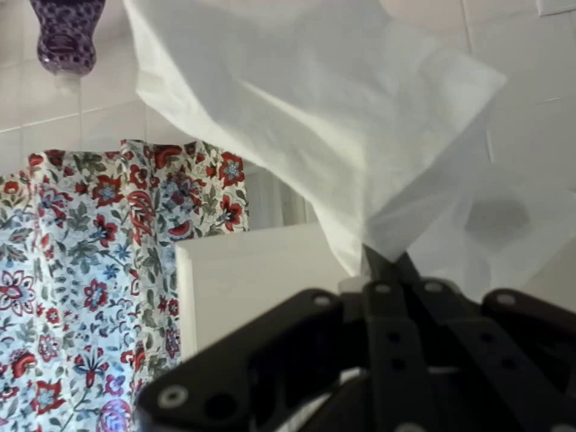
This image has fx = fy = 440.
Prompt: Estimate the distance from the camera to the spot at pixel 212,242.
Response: I'd say 247 mm.

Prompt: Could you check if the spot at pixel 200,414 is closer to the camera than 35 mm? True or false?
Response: False.

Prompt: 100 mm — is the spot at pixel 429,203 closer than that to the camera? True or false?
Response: False.

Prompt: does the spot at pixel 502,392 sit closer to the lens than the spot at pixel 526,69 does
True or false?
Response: True.

